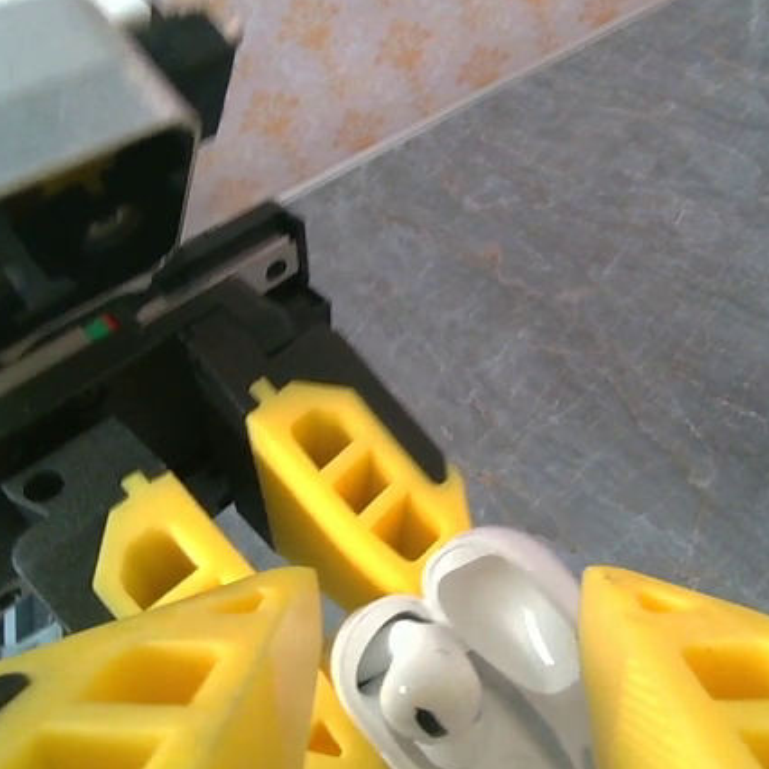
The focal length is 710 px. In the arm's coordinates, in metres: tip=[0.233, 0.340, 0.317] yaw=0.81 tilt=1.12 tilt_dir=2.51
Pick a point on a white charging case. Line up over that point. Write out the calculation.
White charging case: pixel (506, 596)
Where the gripper would land: (486, 638)
Gap right in the image ≈ 0.003 m
Gap up in the image ≈ 0.006 m
Image right, in the arm's axes = (cos(yaw), sin(yaw)) = (cos(0.81), sin(0.81)) = (0.689, 0.724)
Image up, in the arm's axes = (-sin(yaw), cos(yaw)) = (-0.724, 0.689)
Move = gap right × image right + gap up × image up = 0.003 × (0.689, 0.724) + 0.006 × (-0.724, 0.689) = (-0.002, 0.006) m
Target = tip + move = (0.233, 0.340) + (-0.002, 0.006) = (0.231, 0.346) m
Length of the move = √((-0.002)² + 0.006²) = 0.006 m
Already lined up (within 0.02 m)? 0.006 < 0.02, so yes
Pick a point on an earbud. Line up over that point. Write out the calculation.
Earbud: pixel (430, 692)
Where the gripper would land: (486, 638)
Gap right in the image ≈ -0.009 m
Gap up in the image ≈ -0.008 m
Image right, in the arm's axes = (cos(yaw), sin(yaw)) = (cos(0.81), sin(0.81)) = (0.689, 0.724)
Image up, in the arm's axes = (-sin(yaw), cos(yaw)) = (-0.724, 0.689)
Move = gap right × image right + gap up × image up = -0.009 × (0.689, 0.724) + (-0.008) × (-0.724, 0.689) = (0.000, -0.012) m
Target = tip + move = (0.233, 0.340) + (0.000, -0.012) = (0.233, 0.328) m
Length of the move = √(0.000² + (-0.012)²) = 0.012 m
Already lined up (within 0.02 m)? 0.012 < 0.02, so yes
